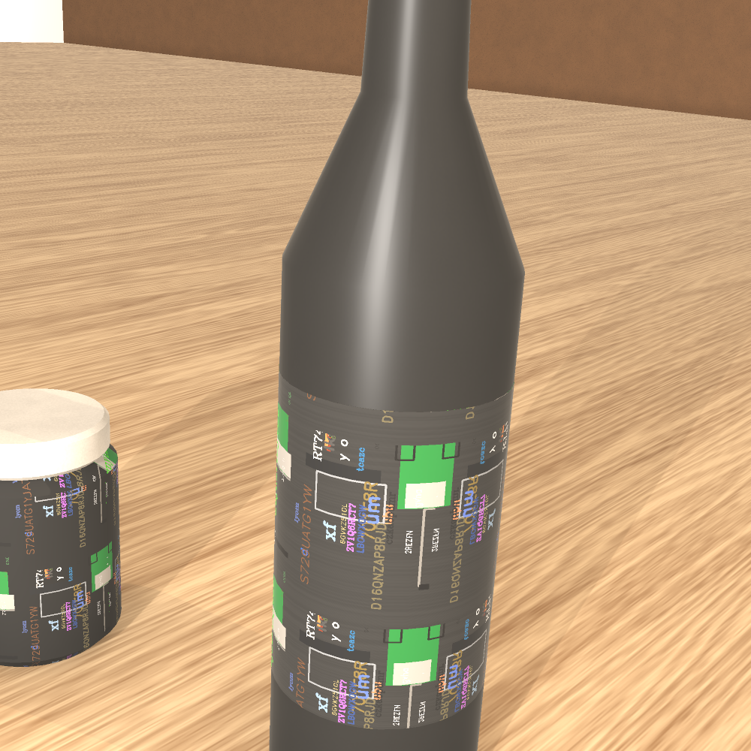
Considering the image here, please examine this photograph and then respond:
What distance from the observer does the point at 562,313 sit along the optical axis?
1010 mm

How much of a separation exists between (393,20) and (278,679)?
0.217 metres

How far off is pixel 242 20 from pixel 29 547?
425.8 centimetres

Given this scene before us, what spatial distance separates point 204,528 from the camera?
567mm

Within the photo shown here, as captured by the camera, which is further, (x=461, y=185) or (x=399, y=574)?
(x=399, y=574)

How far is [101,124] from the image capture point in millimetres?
2207

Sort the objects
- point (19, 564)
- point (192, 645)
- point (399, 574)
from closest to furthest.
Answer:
point (399, 574)
point (19, 564)
point (192, 645)

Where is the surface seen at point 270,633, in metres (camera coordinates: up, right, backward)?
(-0.112, -0.046, -0.477)

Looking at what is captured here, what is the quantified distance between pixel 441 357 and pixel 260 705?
18.7cm

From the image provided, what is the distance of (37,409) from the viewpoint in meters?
0.446

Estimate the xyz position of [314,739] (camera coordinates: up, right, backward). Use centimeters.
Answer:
(-12.1, -2.0, -36.3)

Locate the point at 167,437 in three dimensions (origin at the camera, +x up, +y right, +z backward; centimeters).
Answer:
(-3.8, -12.9, -68.0)

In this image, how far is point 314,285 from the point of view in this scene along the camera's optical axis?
318 mm

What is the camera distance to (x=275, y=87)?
333.6 cm

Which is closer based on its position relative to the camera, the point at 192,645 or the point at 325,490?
the point at 325,490

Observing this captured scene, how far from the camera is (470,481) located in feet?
1.100

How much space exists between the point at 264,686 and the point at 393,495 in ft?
0.499

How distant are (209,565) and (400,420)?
0.242 m

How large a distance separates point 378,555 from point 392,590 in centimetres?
1.3

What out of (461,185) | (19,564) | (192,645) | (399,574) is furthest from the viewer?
(192,645)

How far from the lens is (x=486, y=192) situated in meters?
0.321

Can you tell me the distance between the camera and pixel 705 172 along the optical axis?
2004 mm
